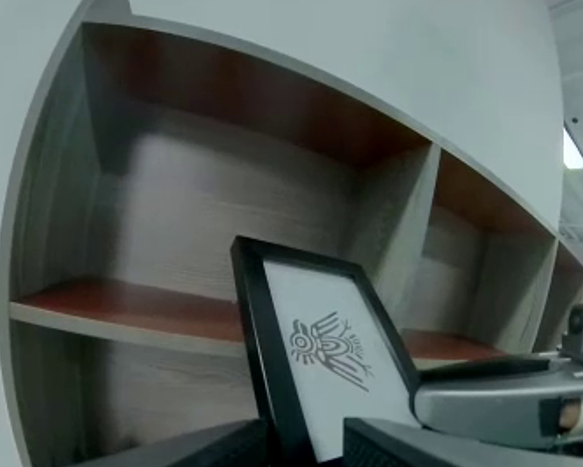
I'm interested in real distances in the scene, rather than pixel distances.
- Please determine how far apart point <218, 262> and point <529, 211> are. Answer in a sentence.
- Measured in 3D, the distance from point <218, 262> to point <529, 211> is 40.2 centimetres.
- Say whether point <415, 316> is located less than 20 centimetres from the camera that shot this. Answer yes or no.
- No
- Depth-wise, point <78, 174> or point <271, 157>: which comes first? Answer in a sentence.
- From the camera's viewpoint, the closer of point <78, 174> and point <271, 157> is point <78, 174>.
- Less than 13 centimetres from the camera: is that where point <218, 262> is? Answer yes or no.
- No
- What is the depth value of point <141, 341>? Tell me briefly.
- The camera depth at point <141, 341> is 15.3 centimetres.
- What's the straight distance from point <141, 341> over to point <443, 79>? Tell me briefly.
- Going straight from point <141, 341> to point <443, 79> covers 54.8 centimetres.
